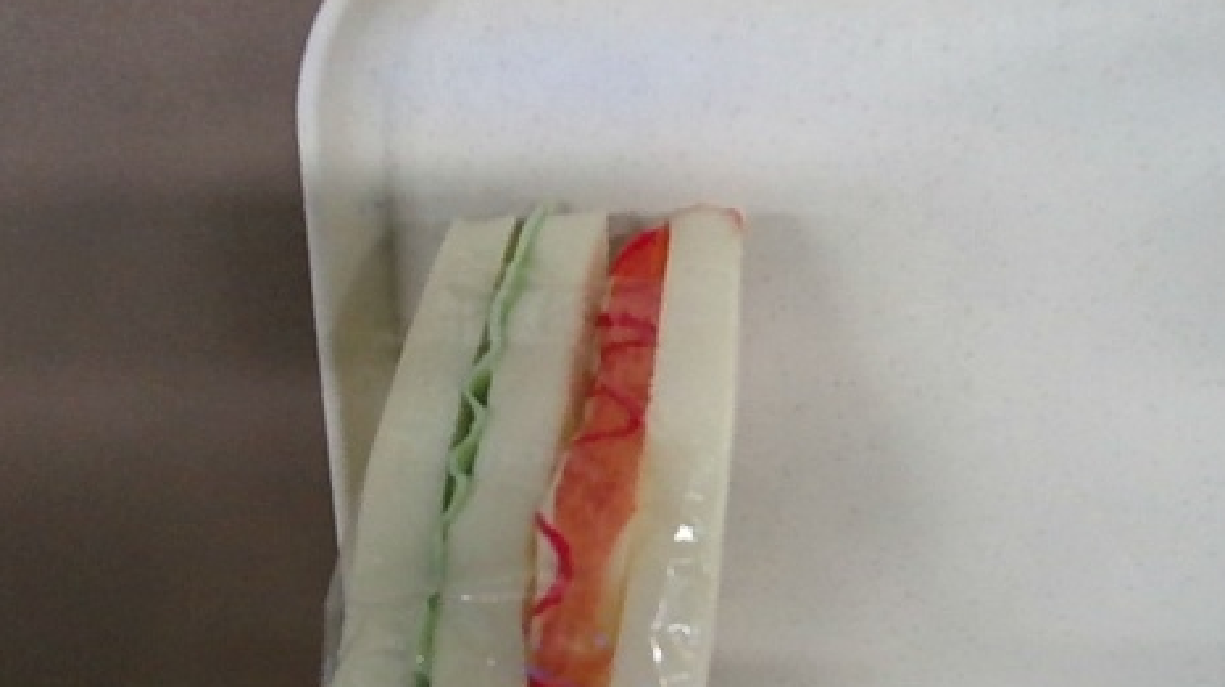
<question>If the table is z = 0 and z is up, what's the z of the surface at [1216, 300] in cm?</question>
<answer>0.0</answer>
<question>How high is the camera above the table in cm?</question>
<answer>18.1</answer>
